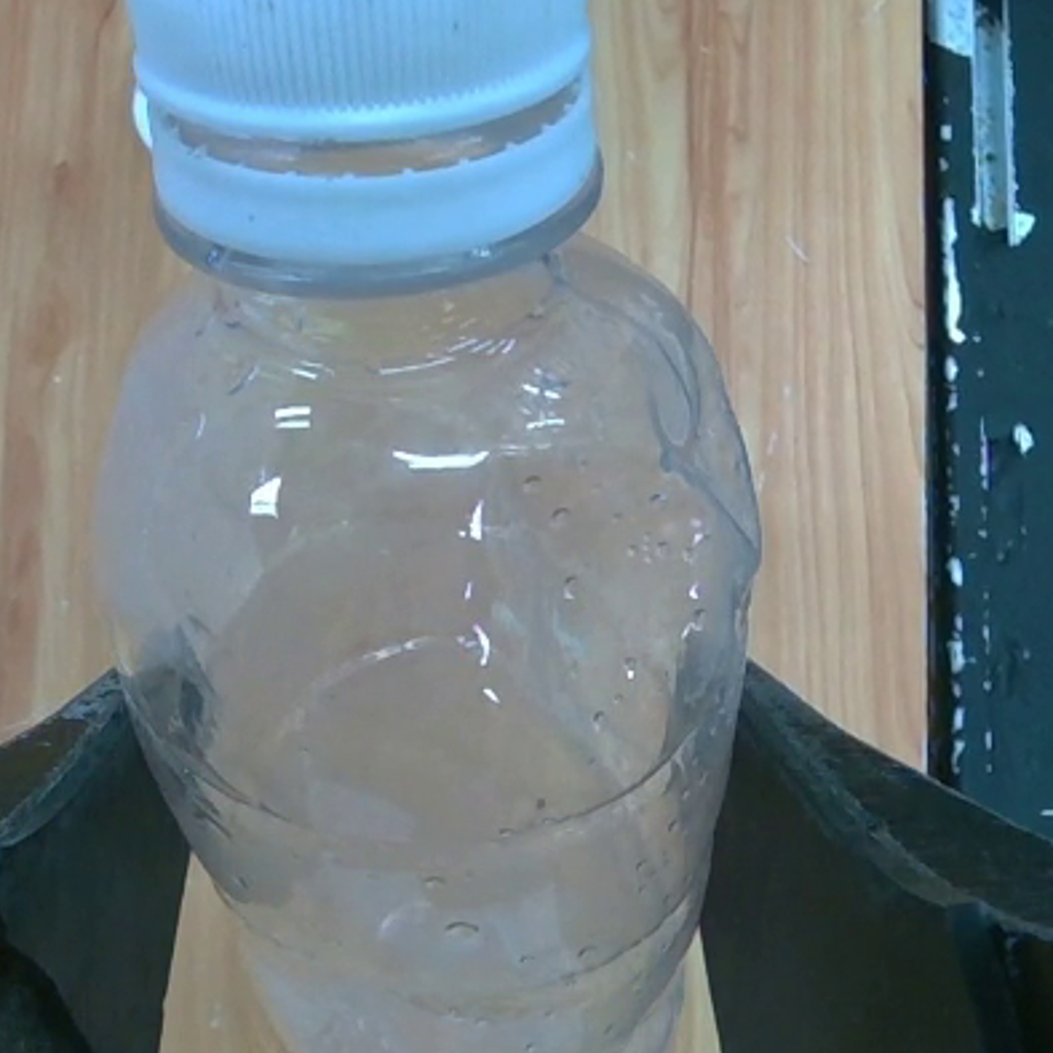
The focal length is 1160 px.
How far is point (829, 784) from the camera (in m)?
0.097
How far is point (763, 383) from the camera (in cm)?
33.4
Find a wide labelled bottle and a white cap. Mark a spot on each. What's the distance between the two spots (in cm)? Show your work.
Wide labelled bottle: at (434, 525), depth ~ 8.4 cm
White cap: at (356, 1), depth ~ 6.3 cm
Gap in the image plane ~ 2.9 cm
Depth gap = 8.4 - 6.3 = 2.1 cm
Total distance = sqrt(gap in the image plane**2 + depth gap**2) = sqrt(2.9**2 + 2.1**2) = 3.6 cm
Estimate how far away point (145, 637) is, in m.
0.097
